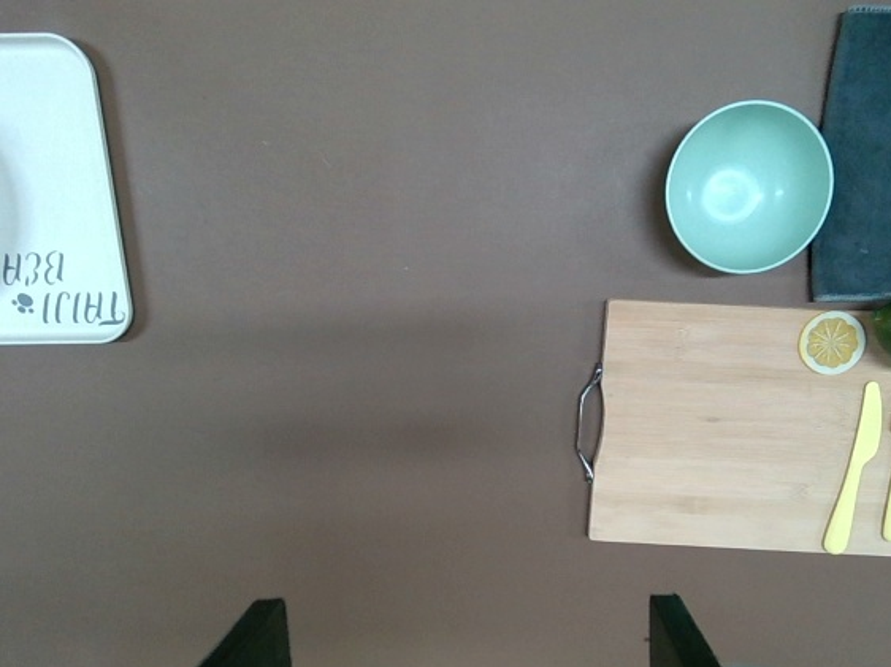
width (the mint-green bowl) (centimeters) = 13
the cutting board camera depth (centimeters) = 58
